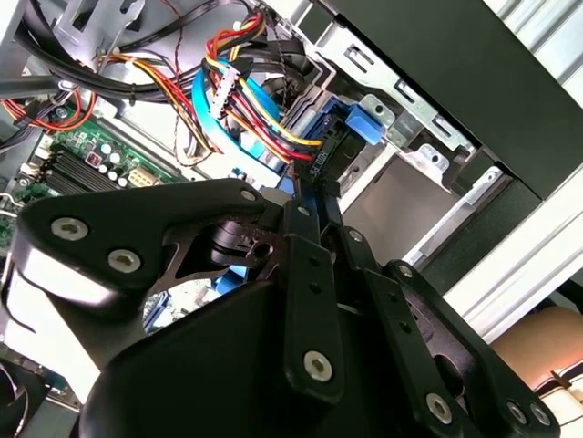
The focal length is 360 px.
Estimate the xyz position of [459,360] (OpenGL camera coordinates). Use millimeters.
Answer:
(46, -39, -97)

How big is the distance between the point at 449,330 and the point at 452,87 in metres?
0.096

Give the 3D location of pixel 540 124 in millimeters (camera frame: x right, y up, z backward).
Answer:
(105, 39, -150)

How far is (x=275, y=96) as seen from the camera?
278mm

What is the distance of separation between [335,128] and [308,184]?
3.6 centimetres

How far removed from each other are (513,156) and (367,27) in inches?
3.28

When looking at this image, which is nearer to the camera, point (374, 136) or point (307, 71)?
point (374, 136)

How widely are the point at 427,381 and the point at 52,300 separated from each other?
0.243 ft

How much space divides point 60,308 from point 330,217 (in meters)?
0.090

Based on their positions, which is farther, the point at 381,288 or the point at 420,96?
the point at 420,96

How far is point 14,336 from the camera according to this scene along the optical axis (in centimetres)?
7.6

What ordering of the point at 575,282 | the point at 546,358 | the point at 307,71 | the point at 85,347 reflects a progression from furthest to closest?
the point at 575,282, the point at 546,358, the point at 307,71, the point at 85,347

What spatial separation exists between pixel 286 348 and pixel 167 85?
0.215 metres

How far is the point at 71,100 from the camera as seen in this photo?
0.289 metres

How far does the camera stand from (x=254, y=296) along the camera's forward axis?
83mm

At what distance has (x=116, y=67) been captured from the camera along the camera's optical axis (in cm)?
29.2

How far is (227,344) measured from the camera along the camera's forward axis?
2.69 inches

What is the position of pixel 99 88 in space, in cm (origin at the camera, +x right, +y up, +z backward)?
(-12.5, 8.4, -23.4)

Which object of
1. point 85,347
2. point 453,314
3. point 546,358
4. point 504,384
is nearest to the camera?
point 85,347

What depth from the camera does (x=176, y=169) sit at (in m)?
0.320

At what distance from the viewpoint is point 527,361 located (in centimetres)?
43.1

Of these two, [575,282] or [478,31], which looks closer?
[478,31]

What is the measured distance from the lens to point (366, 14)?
0.132 meters
